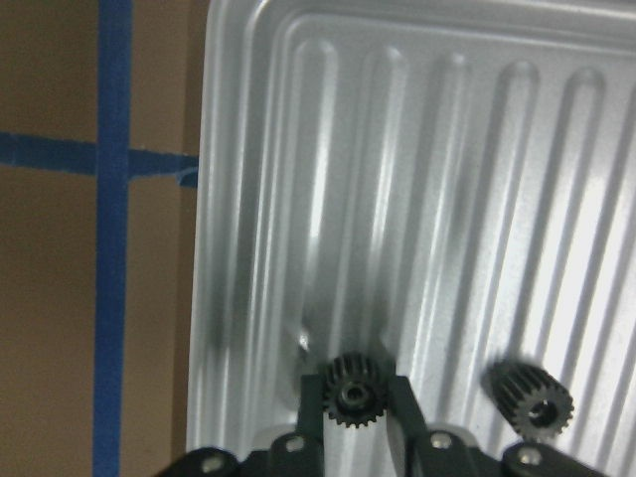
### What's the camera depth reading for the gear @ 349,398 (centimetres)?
14.8

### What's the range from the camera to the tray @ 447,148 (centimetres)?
14.1

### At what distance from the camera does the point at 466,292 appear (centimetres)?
15.1

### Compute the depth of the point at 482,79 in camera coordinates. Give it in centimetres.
13.7

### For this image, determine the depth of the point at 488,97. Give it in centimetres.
13.8

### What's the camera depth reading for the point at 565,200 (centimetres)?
14.4

